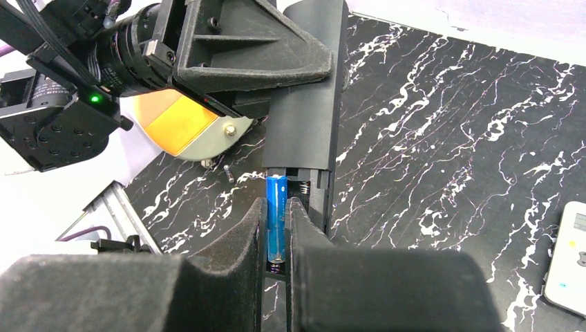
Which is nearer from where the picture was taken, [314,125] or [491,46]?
[314,125]

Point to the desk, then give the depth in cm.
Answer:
(442,124), 51.5 cm

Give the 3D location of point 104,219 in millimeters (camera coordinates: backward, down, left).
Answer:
(-664, 113, 422)

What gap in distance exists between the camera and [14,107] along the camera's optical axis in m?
0.213

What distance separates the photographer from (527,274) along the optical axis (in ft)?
1.203

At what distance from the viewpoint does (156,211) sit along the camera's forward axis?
62.5 cm

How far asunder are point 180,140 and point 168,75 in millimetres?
388

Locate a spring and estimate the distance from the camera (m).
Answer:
[303,186], 0.146 m

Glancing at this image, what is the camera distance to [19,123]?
212 millimetres

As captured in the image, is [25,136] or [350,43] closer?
[25,136]

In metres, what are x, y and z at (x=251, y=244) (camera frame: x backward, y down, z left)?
(-0.086, 0.022, 0.012)

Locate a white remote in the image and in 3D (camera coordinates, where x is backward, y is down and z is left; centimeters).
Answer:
(570, 259), at (-34.3, 10.5, -32.0)

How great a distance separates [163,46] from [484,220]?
1.453 feet

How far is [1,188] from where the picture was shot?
566 mm

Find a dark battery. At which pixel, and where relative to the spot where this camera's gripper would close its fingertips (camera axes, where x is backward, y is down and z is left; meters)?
(229, 173), offset (-0.463, -0.009, 0.122)

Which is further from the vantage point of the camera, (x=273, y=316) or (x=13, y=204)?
(x=13, y=204)

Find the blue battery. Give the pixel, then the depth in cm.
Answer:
(276, 197), 13.9 cm

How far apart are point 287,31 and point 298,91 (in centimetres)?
3.3

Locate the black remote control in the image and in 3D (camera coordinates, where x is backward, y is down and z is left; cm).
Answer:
(312, 84), at (-14.9, -4.2, -0.9)

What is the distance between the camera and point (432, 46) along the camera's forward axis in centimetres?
61.8

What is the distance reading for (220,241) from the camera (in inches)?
3.54

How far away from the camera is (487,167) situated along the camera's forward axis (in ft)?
1.481

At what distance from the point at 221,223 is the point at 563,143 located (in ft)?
1.839
